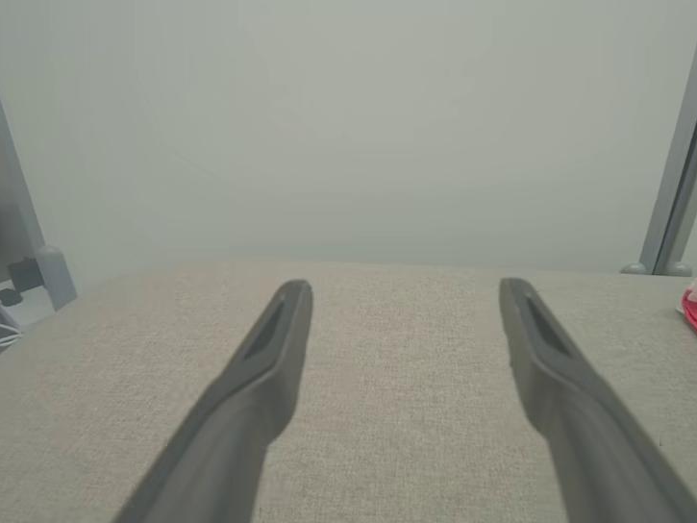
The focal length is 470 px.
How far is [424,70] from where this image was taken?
24.39 inches

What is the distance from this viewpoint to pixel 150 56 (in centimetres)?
65.7

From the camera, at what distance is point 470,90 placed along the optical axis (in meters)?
0.622

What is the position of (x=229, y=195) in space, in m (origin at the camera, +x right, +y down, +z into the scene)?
(-0.175, -0.098, 0.736)

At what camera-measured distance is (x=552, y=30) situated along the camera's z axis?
0.575 meters

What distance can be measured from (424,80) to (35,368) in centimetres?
52.6

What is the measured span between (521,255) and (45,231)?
0.755 meters

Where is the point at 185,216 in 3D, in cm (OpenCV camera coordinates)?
(-24.7, -6.8, 76.1)

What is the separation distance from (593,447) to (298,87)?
0.653 m

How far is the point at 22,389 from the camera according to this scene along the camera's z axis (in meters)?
0.332

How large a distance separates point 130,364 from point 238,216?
43.5 centimetres

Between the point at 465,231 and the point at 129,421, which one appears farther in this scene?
the point at 465,231

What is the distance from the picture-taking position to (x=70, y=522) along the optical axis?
0.766 ft

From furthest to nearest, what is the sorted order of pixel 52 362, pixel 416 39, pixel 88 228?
1. pixel 88 228
2. pixel 416 39
3. pixel 52 362

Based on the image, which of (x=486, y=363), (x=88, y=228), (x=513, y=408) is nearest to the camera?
(x=513, y=408)

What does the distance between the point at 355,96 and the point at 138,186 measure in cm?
35.3

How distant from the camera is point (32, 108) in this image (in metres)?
0.706

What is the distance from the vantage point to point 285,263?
0.475 m

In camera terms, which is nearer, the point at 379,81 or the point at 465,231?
the point at 379,81

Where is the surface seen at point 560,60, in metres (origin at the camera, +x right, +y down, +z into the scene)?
(0.280, -0.268, 0.589)

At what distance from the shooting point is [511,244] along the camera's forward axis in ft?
2.333

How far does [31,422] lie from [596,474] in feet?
1.087

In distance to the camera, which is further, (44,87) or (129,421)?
(44,87)
